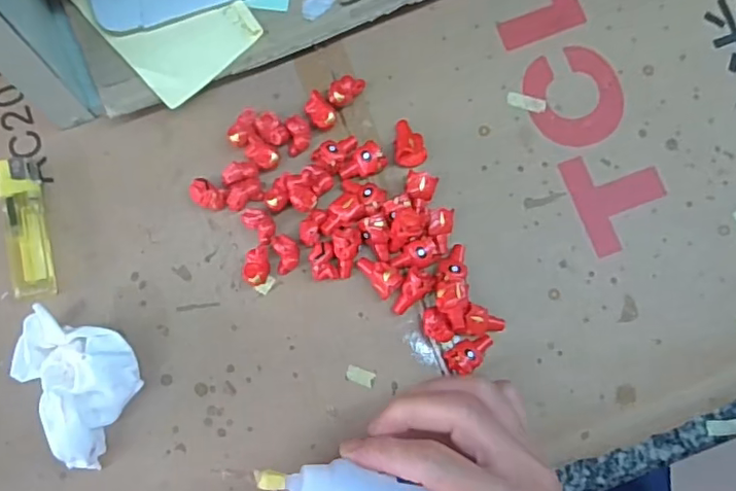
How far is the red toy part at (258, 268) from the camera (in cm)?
31.8
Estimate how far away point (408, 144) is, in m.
0.315
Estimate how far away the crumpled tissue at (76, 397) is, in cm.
30.4
